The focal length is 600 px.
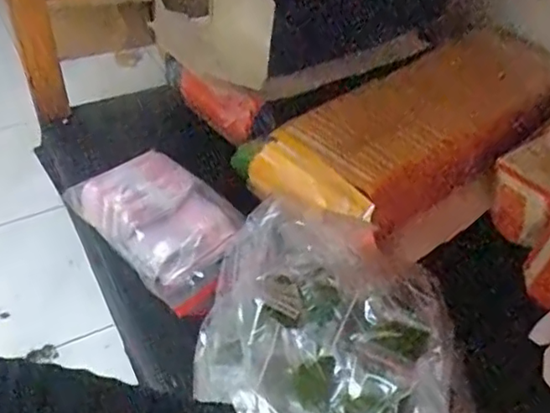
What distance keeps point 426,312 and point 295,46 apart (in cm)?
47.3

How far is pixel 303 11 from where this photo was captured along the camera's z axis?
0.878 m

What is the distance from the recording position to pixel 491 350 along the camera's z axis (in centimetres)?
80.2

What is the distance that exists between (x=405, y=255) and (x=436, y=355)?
0.279 metres

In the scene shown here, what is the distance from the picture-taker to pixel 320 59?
3.100ft

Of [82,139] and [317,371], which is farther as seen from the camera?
[82,139]

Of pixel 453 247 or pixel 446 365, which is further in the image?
pixel 453 247

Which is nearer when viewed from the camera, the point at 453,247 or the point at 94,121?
the point at 453,247

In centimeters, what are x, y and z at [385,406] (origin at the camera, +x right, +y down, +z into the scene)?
(10.7, 19.5, 58.9)

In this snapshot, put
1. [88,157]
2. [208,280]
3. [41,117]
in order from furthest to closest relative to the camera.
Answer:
[88,157], [41,117], [208,280]

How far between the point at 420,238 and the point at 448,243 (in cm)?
4.2

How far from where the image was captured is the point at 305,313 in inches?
25.53

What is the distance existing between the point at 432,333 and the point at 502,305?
0.836 feet

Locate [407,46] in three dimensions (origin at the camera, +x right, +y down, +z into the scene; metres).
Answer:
(0.210, -0.255, 0.969)

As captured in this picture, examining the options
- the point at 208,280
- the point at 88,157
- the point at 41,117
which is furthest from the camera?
the point at 88,157

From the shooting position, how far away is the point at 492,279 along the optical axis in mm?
856

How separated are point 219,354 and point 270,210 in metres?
0.160

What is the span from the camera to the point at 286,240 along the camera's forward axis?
2.045 feet

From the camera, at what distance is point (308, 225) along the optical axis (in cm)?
62.3

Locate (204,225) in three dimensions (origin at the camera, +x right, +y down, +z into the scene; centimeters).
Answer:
(-9.5, 2.6, 80.5)

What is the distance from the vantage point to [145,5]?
1509 millimetres

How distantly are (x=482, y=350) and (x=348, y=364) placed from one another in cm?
27.4

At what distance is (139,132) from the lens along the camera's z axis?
113.9cm
